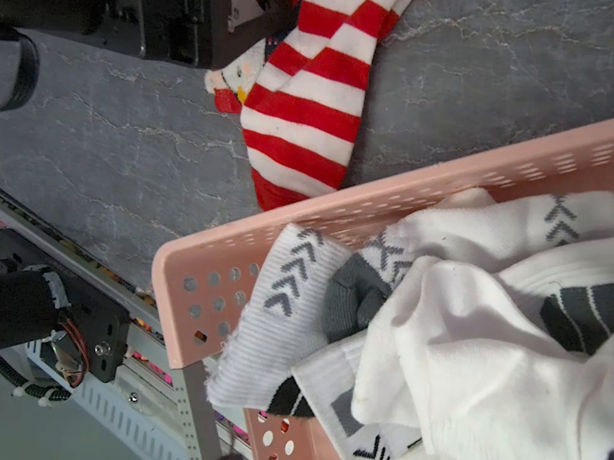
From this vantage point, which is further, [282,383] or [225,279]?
[225,279]

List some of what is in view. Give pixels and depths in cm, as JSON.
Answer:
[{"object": "red-and-white striped Santa sock", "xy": [331, 74], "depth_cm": 25.9}]

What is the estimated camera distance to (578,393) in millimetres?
128

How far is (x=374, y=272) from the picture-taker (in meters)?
0.19

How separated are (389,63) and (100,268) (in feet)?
1.07

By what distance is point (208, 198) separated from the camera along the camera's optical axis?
35.8 centimetres

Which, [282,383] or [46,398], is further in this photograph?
[46,398]

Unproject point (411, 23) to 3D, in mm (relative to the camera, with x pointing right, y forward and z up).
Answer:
(64, 249, 118)

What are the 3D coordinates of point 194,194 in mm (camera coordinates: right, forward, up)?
(-83, 367, 26)

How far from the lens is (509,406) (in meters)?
0.15

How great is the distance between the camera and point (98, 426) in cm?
46.7

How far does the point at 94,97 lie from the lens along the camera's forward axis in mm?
430

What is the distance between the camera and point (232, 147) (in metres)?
0.34

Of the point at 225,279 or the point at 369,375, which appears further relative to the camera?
the point at 225,279

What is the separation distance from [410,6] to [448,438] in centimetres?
22.6

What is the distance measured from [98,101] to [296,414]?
1.073 ft

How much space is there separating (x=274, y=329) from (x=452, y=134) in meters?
0.14

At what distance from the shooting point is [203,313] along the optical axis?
27.0cm
